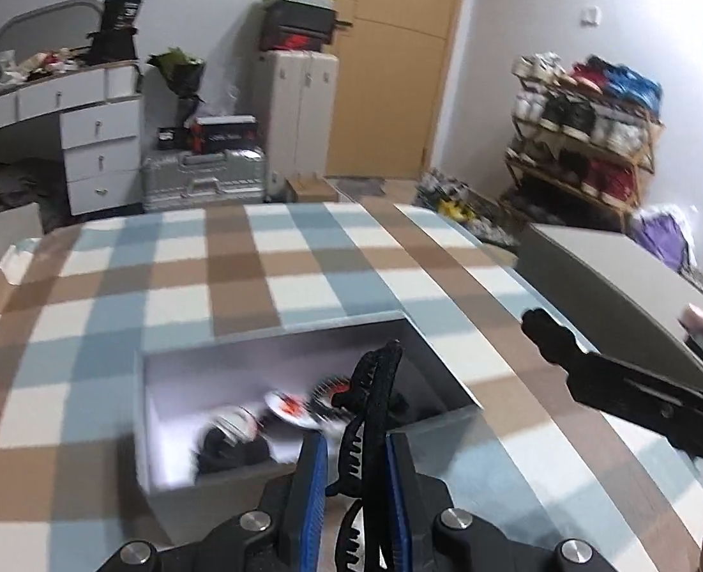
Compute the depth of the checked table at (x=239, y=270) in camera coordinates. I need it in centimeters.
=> It's 42.6 centimeters away.
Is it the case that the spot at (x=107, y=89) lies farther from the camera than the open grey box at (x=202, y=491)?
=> yes
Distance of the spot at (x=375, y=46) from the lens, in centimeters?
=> 199.4 centimeters or so.
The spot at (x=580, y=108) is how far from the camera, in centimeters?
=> It's 124.3 centimeters away.
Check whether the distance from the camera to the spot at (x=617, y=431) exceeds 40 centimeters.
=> no
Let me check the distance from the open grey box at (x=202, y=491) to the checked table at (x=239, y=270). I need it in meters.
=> Around 0.306 meters, point to point.
